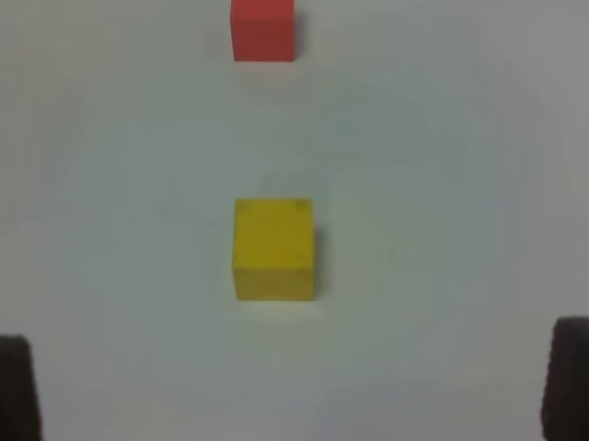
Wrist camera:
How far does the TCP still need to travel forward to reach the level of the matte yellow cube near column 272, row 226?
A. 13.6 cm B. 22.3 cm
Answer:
B
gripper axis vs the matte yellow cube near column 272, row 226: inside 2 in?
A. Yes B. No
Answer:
B
